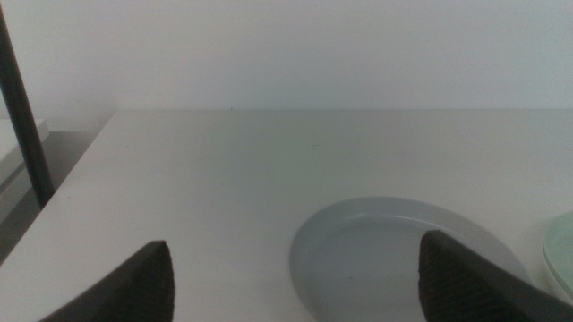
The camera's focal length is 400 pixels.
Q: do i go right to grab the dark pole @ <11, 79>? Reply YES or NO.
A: NO
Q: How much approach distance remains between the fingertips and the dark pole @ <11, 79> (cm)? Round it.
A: ~26 cm
